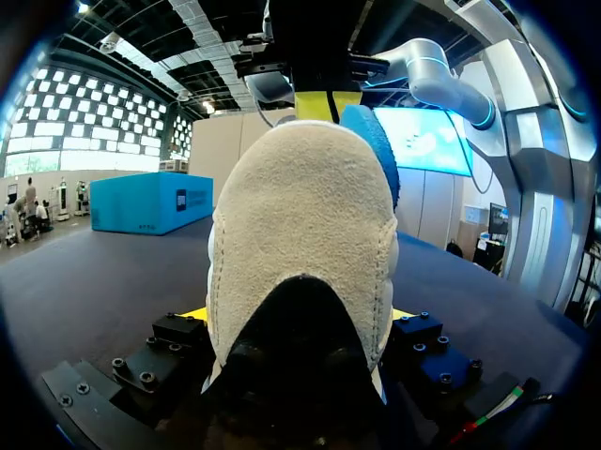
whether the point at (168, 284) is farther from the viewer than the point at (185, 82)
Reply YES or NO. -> NO
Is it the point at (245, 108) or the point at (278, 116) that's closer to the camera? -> point at (278, 116)
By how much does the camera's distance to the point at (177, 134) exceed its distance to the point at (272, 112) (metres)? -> 2.52
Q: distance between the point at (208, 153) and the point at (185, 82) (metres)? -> 3.42
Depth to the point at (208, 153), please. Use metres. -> 2.36
